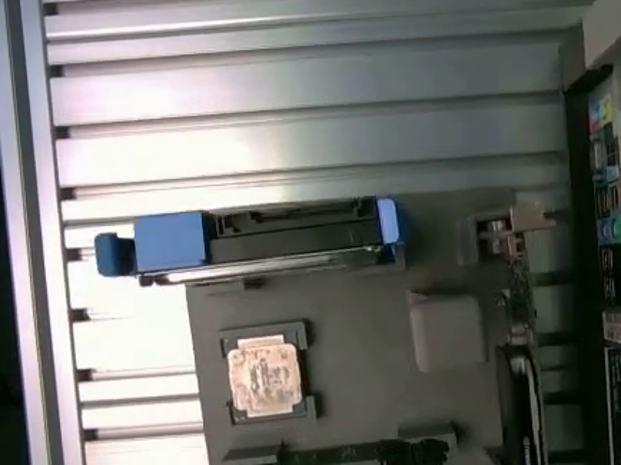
**Question:** To pick up the processor chip, how wide is it across, in millimetres? Roughly is fine. Don't use digits.
**Answer:** forty-four millimetres

